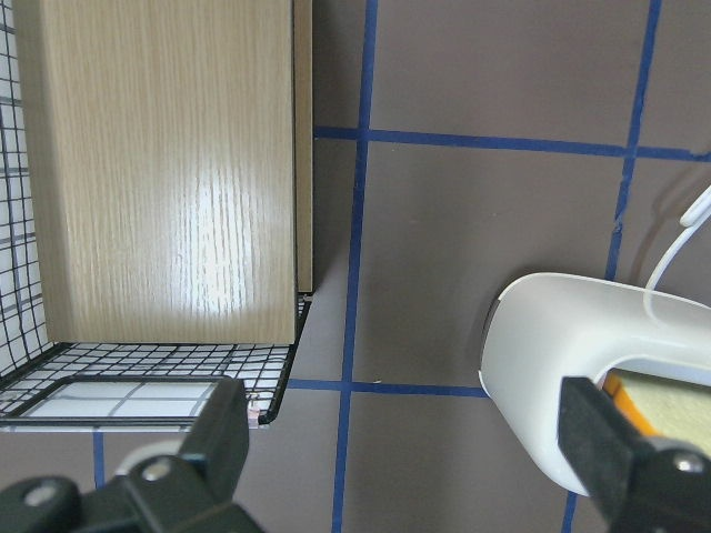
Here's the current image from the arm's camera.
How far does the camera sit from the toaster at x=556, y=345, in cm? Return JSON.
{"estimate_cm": 35.0}
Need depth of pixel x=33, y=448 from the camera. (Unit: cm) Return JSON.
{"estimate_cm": 49.3}
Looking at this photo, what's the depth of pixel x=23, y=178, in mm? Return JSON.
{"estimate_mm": 376}
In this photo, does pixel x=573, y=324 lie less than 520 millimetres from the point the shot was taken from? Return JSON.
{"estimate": true}
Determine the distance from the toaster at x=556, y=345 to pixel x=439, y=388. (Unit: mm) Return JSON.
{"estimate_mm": 168}
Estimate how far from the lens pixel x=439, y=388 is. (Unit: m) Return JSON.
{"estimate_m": 0.495}
